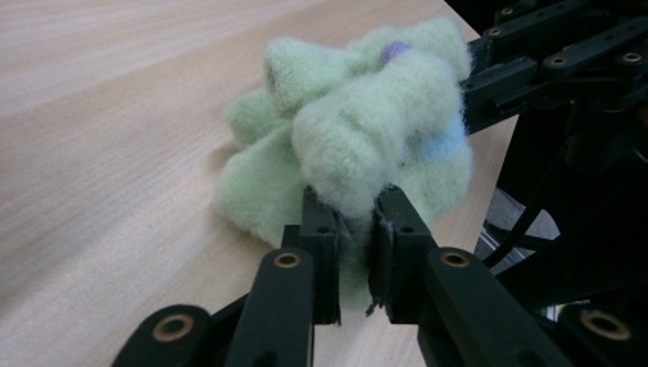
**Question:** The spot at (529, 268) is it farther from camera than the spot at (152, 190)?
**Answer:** yes

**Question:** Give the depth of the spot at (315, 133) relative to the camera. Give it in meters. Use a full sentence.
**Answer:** The spot at (315, 133) is at a depth of 0.092 meters.

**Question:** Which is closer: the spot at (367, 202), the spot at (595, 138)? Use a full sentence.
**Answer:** Of the spot at (367, 202) and the spot at (595, 138), the camera is closer to the spot at (367, 202).

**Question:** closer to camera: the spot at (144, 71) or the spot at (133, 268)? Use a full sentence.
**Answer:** Checking the spot at (144, 71) against the spot at (133, 268), the one with less depth is the spot at (133, 268).

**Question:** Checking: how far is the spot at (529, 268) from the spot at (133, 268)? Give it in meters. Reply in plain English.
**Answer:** Straight-line distance, the spot at (529, 268) to the spot at (133, 268): 0.425 meters.

